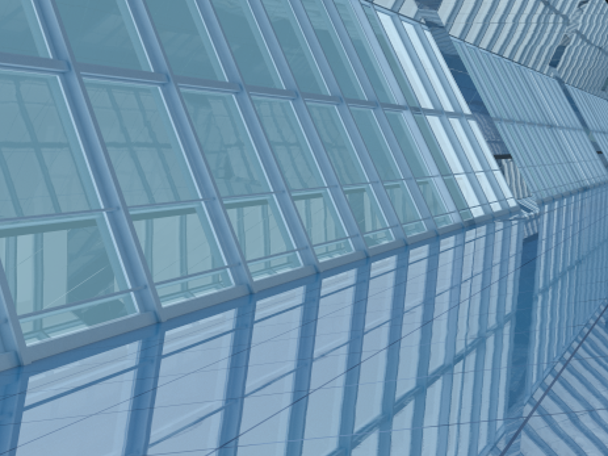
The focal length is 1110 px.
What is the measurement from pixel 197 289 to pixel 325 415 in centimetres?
2991

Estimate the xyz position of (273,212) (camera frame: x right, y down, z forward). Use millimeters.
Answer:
(-832, -448, 32486)

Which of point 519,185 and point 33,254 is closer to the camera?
point 519,185

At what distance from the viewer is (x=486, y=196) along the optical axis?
21.7 meters

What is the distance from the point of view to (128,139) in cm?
3596

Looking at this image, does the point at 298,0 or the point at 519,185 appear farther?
the point at 519,185

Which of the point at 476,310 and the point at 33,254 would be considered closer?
the point at 476,310

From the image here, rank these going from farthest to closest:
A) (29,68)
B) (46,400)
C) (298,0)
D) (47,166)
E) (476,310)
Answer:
(47,166) → (298,0) → (29,68) → (476,310) → (46,400)

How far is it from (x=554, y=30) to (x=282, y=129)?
30.2 feet

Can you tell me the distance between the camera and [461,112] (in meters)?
21.7

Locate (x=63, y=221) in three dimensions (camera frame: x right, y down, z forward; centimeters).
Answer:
(-765, -26, 3786)

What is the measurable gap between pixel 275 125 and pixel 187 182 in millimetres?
3137

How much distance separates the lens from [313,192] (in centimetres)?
3264

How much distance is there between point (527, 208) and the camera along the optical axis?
2212cm

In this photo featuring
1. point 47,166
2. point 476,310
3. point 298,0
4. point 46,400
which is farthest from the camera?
point 47,166

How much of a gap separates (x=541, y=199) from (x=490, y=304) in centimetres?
2420

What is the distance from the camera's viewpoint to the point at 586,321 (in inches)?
222

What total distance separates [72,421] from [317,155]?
10.8 meters

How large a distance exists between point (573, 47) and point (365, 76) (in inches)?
562

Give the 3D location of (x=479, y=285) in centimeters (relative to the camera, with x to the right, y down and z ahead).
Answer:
(124, 37, 850)

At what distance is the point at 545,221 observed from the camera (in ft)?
59.1

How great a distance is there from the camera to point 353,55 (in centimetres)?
1976

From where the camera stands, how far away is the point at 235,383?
554cm
